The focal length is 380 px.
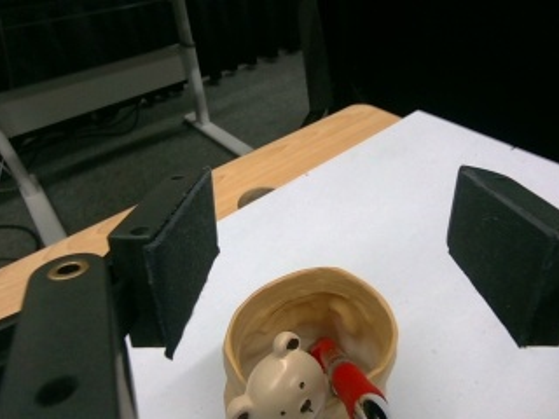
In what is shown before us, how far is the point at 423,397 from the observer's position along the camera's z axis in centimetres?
21.2

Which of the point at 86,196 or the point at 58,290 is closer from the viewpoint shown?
the point at 58,290

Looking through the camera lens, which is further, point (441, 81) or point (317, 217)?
point (441, 81)

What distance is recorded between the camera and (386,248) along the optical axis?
0.302 meters

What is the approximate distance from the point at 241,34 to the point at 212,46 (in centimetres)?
20.7

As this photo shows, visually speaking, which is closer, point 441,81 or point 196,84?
point 441,81

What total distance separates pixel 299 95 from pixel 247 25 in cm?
57.7

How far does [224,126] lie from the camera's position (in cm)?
187.0

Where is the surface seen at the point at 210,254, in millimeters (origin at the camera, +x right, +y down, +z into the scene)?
(-20, 13, 114)

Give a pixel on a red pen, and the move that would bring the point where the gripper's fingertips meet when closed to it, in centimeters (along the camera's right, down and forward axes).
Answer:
[350,376], offset (1.0, 5.7, 1.1)

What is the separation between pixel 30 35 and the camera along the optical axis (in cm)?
159.9

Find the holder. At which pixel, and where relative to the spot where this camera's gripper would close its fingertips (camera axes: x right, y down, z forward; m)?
(287, 306), offset (-0.008, 0.056, 0.094)

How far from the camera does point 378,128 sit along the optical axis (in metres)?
0.484

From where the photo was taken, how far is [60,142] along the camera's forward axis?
1.866m

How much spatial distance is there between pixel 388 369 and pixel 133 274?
120 millimetres

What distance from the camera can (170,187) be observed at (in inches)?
3.99

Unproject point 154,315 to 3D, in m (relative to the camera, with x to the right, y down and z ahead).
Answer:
(-0.026, 0.022, 0.081)

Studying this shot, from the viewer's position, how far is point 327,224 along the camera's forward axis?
12.98 inches

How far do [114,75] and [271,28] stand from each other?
120.2 centimetres
